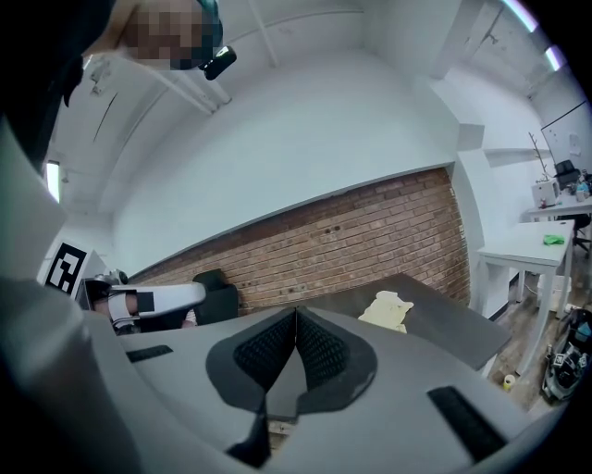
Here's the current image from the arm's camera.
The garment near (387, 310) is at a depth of 18.4 inches.
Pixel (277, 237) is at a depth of 40.0 inches.
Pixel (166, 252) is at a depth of 45.9 inches.
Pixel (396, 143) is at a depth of 27.6 inches.
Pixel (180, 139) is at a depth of 43.1 inches.
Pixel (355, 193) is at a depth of 35.0 inches.
